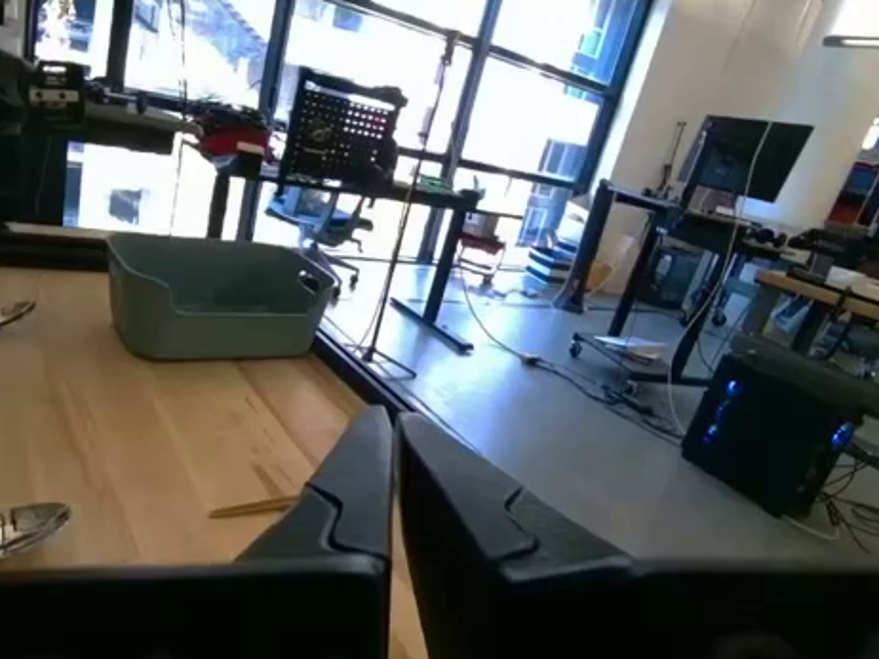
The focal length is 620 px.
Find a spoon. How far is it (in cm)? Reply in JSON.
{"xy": [14, 530], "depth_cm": 30.9}
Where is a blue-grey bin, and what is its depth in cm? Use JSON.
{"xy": [212, 298], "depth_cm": 67.0}
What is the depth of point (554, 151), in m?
4.756
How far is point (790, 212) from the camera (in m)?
4.588
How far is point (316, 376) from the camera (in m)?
0.584
